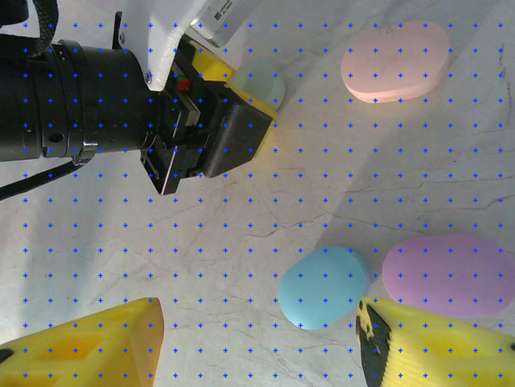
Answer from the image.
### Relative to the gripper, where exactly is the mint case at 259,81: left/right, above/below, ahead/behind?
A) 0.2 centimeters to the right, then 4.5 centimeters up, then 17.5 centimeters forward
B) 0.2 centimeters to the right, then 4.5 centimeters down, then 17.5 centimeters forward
A

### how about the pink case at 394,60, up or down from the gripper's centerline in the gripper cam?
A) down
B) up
B

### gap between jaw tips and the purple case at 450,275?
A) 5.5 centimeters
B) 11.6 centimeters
B

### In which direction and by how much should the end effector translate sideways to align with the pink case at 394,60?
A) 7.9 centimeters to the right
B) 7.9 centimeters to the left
A

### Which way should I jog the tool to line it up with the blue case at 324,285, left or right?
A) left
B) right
B

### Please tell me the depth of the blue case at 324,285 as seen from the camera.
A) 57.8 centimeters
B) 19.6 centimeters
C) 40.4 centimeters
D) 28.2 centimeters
B

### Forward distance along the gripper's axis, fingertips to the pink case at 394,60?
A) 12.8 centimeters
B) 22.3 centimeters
A

